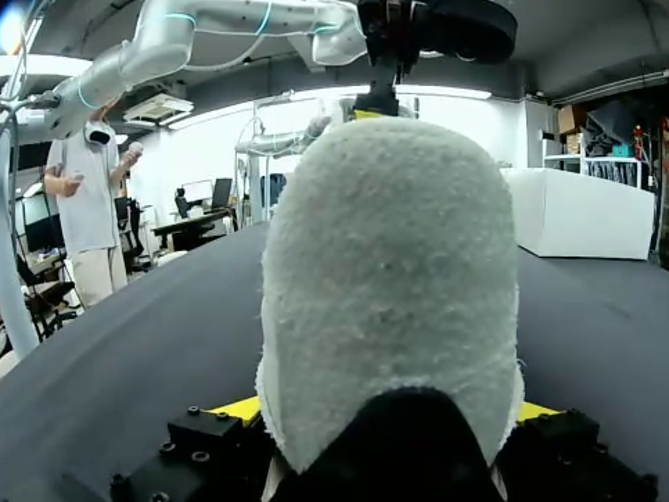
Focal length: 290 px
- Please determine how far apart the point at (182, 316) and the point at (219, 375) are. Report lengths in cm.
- roughly 12.4 cm
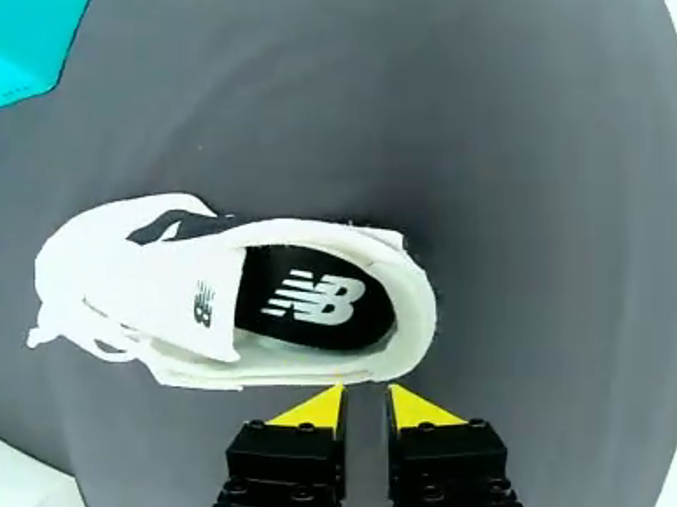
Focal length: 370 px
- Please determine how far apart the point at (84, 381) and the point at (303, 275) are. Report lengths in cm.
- roughly 24.3 cm
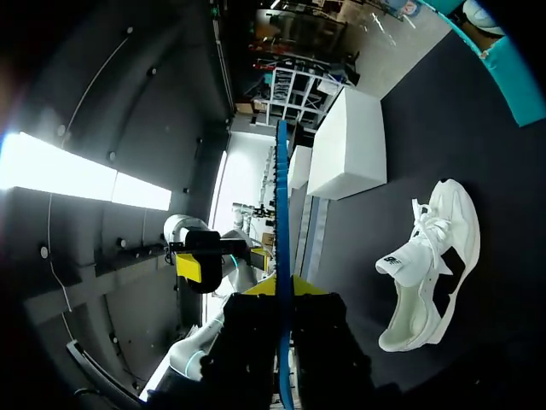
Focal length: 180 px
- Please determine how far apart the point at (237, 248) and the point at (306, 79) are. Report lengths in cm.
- roughly 393.5 cm
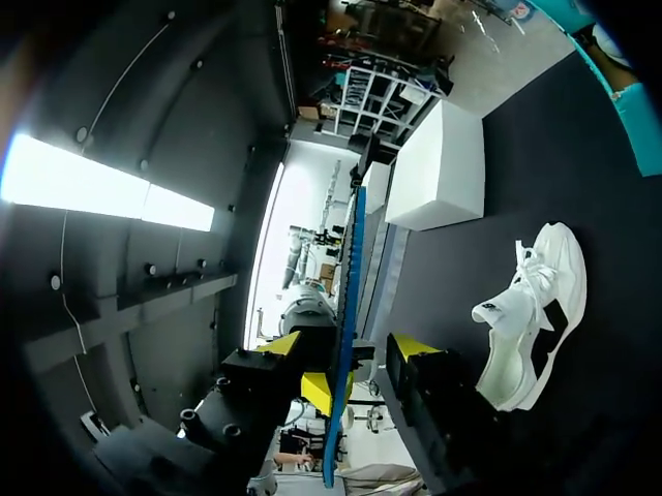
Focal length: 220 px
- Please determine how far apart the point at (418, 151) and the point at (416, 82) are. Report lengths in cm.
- roughly 289.6 cm
